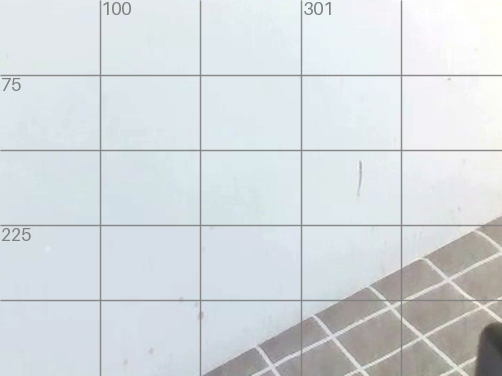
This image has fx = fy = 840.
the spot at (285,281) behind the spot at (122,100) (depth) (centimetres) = 11.9
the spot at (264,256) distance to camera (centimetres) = 63.9
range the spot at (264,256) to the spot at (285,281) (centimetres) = 3.2
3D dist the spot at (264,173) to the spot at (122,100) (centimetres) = 12.6
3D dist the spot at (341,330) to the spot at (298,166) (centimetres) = 13.3
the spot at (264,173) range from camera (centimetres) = 61.1
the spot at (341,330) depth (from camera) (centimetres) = 65.3
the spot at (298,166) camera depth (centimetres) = 62.2
